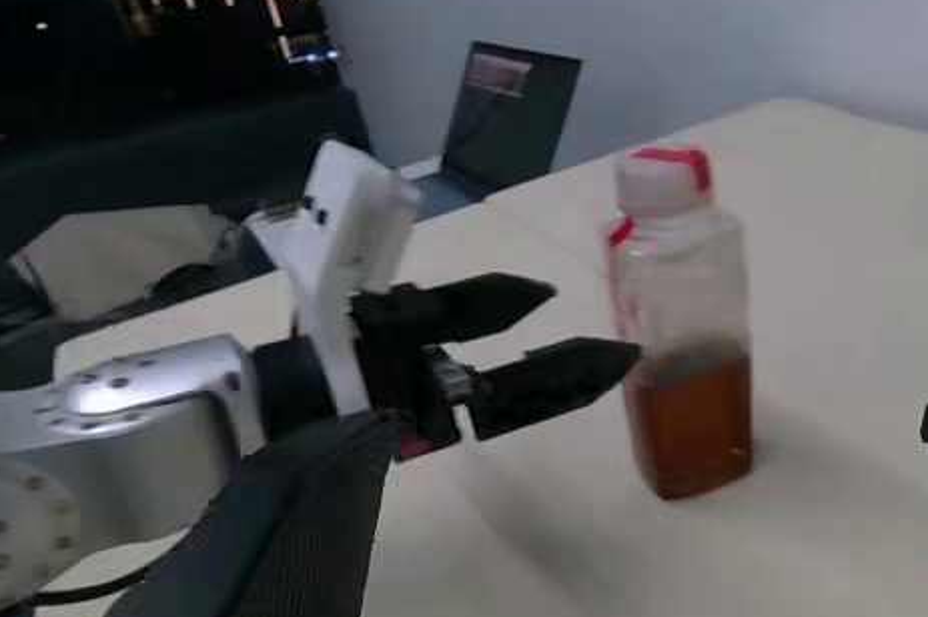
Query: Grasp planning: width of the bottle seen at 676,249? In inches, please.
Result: about 2.2 in
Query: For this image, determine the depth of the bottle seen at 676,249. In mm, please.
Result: about 314 mm
